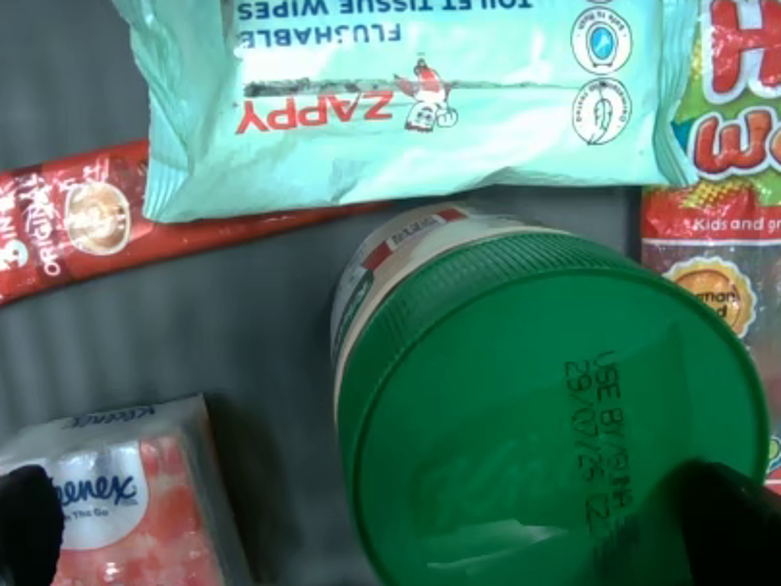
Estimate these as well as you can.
If the robot picked up the mint-green wipes pack @ (x=412, y=62), it would carry it to the jar @ (x=548, y=434) by moving it to the right in the frame.
The gripper lines up with the red Nescafe sachet @ (x=8, y=236) by moving to the left.
toward the red Nescafe sachet @ (x=8, y=236), the camera-relative depth direction for the jar @ (x=548, y=434): farther
Along the image's vertical axis, the jar @ (x=548, y=434) is displaced from the mint-green wipes pack @ (x=412, y=62) in this direction: down.
the mint-green wipes pack @ (x=412, y=62) is the destination; in depth from the camera, the jar @ (x=548, y=434) goes farther
Toward the jar @ (x=548, y=434), the red Nescafe sachet @ (x=8, y=236) must move in the image in this vertical direction: down.
